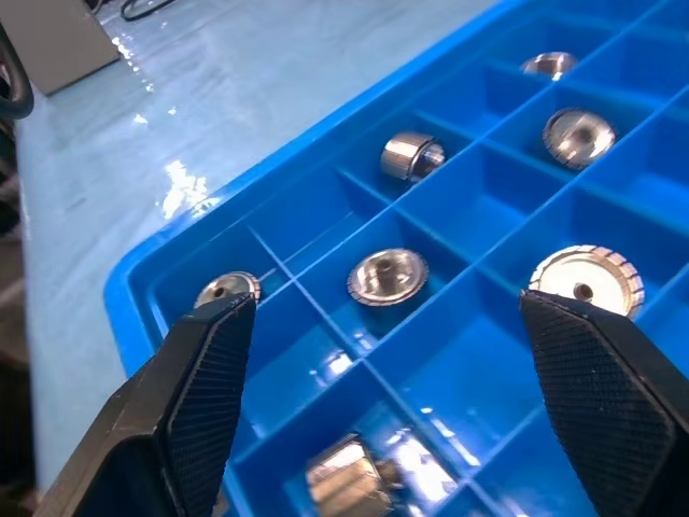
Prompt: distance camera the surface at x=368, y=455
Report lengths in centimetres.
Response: About 14.8 cm

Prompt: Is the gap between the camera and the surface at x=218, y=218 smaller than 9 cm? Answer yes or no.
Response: No

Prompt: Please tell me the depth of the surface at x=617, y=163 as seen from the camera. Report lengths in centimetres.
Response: About 18.9 cm

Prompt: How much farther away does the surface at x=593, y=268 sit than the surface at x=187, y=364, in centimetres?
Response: About 10.3 cm

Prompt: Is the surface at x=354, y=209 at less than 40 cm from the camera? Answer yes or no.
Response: Yes

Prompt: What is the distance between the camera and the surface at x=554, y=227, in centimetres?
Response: About 18.5 cm

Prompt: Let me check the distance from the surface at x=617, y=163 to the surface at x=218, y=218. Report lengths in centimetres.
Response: About 18.2 cm

